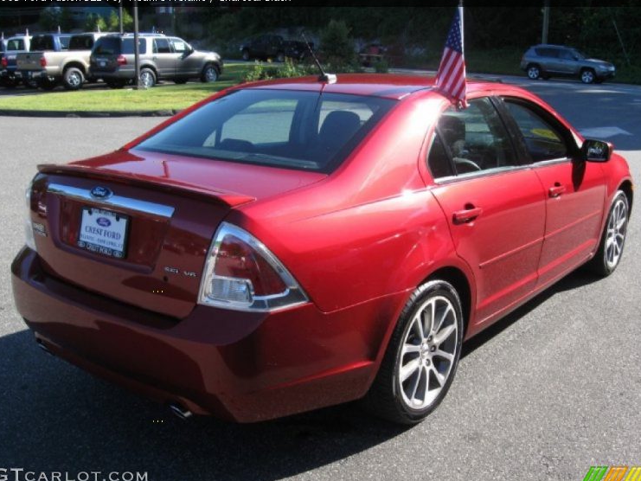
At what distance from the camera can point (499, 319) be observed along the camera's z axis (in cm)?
452

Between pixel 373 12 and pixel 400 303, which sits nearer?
pixel 400 303

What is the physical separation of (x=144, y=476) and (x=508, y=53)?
55.6 meters

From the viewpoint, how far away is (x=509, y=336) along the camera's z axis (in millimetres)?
4638

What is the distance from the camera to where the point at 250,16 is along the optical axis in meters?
78.5

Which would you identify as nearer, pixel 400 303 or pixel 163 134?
pixel 400 303

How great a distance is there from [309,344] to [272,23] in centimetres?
7842

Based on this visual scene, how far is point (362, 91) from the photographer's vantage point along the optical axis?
12.9ft

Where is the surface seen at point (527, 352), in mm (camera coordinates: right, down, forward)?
(1243, 673, 4379)

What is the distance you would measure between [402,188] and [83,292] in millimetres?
1492

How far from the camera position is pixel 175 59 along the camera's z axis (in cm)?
2695

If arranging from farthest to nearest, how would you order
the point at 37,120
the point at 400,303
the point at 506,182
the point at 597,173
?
1. the point at 37,120
2. the point at 597,173
3. the point at 506,182
4. the point at 400,303

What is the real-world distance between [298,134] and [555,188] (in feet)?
5.72

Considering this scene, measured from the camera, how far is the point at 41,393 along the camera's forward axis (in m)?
3.71

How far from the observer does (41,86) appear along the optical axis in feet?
90.5

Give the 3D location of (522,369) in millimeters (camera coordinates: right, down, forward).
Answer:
(1146, 735, 4141)

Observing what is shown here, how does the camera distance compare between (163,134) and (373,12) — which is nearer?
(163,134)

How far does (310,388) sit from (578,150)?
2.99 meters

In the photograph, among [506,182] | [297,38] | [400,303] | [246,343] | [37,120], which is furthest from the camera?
[297,38]

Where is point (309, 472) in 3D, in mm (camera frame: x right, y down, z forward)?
(-48, 989, 3104)

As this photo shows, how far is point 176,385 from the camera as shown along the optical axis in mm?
2833

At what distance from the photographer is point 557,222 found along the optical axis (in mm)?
4619

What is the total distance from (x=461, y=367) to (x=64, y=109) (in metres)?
16.0
